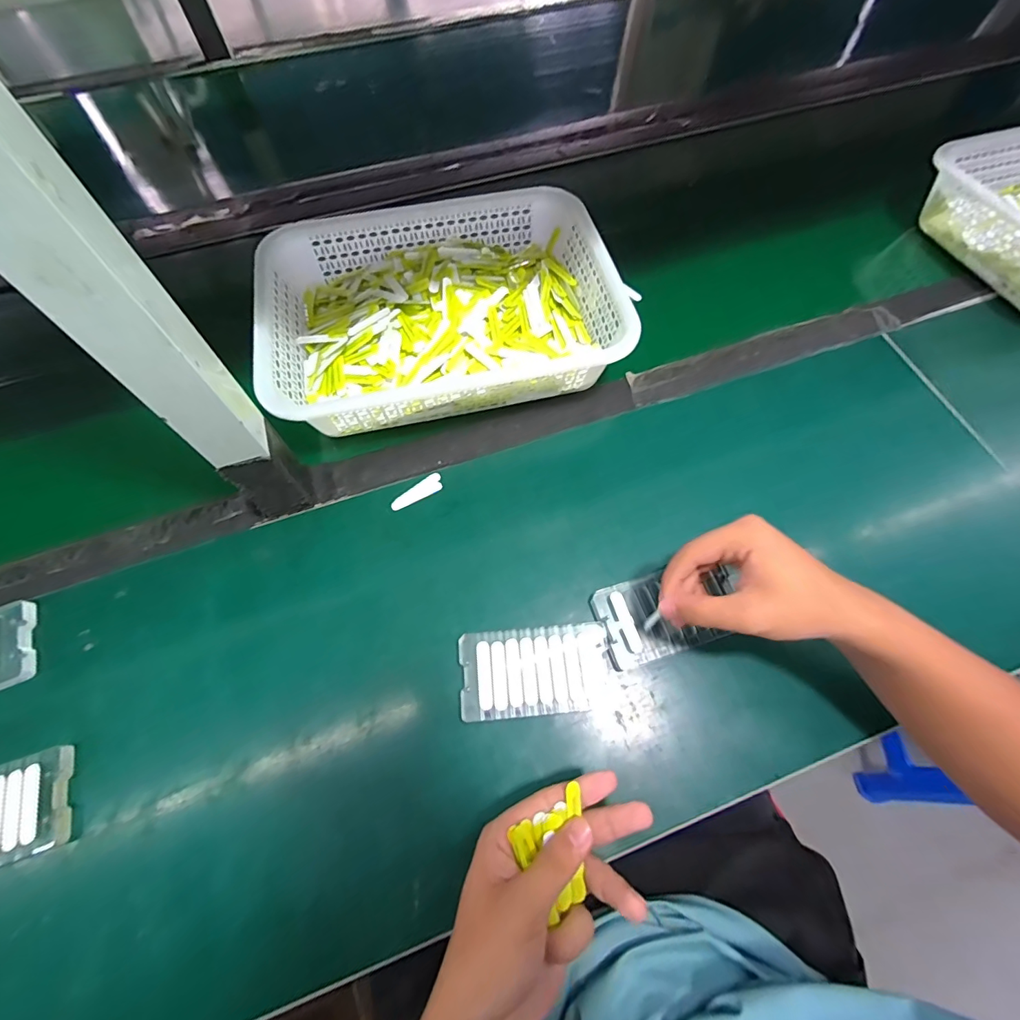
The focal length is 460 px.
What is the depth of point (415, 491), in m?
0.44
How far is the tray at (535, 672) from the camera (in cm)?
37.7
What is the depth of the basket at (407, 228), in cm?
49.8
